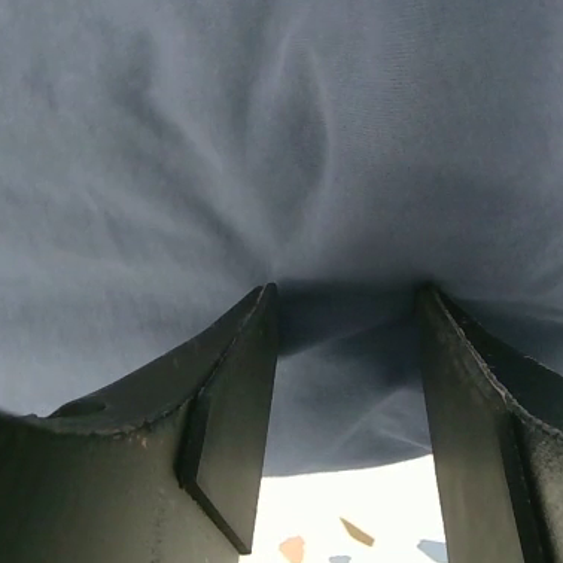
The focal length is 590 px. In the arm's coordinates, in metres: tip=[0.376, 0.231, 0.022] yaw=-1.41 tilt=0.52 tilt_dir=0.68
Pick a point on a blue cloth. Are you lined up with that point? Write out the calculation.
Blue cloth: at (166, 87)
Spot straight below the gripper: (346, 299)
Error right in the picture ≈ -0.044 m
Error up in the picture ≈ 0.052 m
Picture right, in the arm's axes = (cos(yaw), sin(yaw)) = (cos(-1.41), sin(-1.41)) = (0.160, -0.987)
Picture up, in the arm's axes = (-sin(yaw), cos(yaw)) = (0.987, 0.160)
Move = error right × picture right + error up × picture up = -0.044 × (0.160, -0.987) + 0.052 × (0.987, 0.160) = (0.044, 0.052) m
New position = tip + move = (0.376, 0.231) + (0.044, 0.052) = (0.420, 0.283) m
Distance to move = √(0.044² + 0.052²) = 0.068 m
Lined up (within 0.02 m)? 0.068 ≥ 0.02, so no
